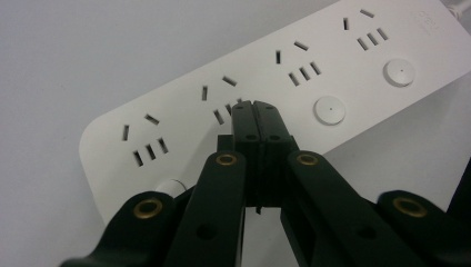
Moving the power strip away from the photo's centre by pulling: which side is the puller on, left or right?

right

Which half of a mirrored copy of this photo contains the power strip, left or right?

left

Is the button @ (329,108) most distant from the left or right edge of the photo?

left

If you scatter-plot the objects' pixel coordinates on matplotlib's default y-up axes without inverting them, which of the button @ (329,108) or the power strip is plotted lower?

the power strip

